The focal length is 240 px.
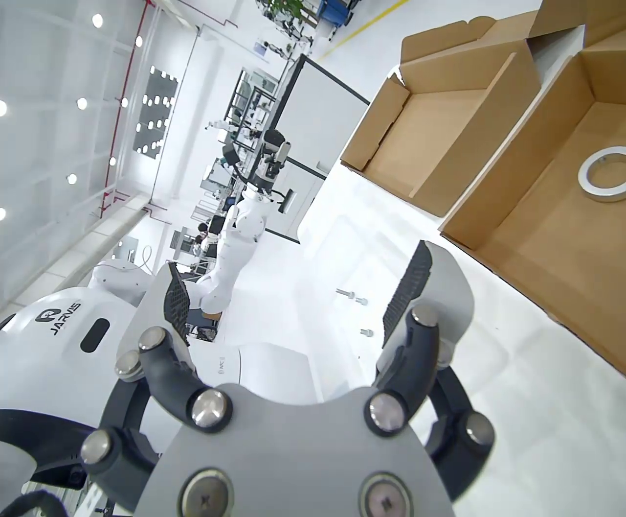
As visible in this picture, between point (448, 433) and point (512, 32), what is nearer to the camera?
point (448, 433)

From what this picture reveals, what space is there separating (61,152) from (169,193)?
7.084 ft

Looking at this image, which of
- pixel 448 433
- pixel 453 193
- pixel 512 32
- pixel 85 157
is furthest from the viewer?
pixel 85 157

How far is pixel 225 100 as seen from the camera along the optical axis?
17.220ft

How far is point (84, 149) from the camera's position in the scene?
14.747 ft

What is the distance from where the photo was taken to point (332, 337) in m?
0.434

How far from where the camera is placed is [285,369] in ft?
1.622

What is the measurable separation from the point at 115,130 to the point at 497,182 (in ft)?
22.793

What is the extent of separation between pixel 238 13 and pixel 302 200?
227.23 inches

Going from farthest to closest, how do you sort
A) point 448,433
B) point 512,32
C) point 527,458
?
1. point 512,32
2. point 527,458
3. point 448,433

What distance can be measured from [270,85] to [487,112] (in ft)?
20.132

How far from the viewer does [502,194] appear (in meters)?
0.246

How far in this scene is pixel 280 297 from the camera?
2.705 m

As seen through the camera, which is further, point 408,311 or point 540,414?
point 540,414

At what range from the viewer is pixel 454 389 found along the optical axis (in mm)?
77

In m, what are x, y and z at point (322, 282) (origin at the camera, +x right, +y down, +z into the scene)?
(0.045, 0.066, 0.487)

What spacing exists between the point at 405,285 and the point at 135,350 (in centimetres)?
10.1

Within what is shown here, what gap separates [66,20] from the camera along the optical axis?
3035 millimetres

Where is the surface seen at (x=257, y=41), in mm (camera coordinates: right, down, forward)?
(-870, -4453, 4778)

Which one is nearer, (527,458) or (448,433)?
(448,433)

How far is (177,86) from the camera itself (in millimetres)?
5037

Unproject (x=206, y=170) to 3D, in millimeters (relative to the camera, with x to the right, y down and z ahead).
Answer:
(-2268, -1952, 5697)

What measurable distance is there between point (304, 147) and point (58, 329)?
993 millimetres
